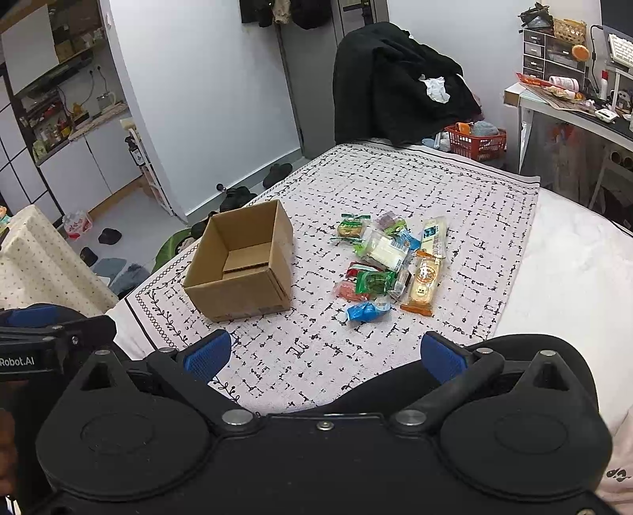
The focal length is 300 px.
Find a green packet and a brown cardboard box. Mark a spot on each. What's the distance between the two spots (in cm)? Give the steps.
Green packet: at (376, 283), depth ≈ 43.7 cm
Brown cardboard box: at (249, 277), depth ≈ 40.8 cm
Gap in the image plane ≈ 18.5 cm
Depth gap = 43.7 − 40.8 = 2.9 cm
Total distance = √(gap in the image plane² + depth gap²) = √(18.5² + 2.9²) = 18.7 cm
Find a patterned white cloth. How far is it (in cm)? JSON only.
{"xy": [293, 360], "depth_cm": 40.3}
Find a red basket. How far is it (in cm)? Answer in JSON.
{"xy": [480, 149], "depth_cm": 70.2}
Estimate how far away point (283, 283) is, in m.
0.446
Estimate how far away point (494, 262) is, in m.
0.455
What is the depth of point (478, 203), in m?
0.573
